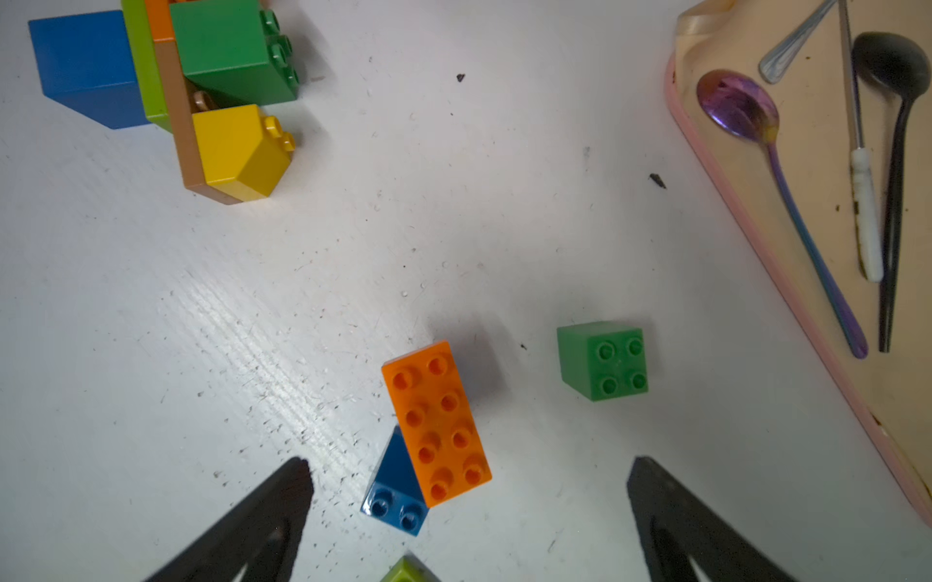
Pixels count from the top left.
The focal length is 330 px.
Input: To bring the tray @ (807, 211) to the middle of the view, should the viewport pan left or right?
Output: right
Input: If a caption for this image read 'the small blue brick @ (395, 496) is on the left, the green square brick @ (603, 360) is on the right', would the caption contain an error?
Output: no
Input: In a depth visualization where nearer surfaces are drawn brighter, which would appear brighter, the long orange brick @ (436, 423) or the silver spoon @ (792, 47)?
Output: the long orange brick
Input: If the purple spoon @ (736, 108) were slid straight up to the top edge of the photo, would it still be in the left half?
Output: no
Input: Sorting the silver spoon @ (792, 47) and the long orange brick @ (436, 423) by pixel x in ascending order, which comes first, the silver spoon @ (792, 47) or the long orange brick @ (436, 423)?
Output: the long orange brick
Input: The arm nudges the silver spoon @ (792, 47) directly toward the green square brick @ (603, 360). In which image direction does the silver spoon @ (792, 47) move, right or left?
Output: left
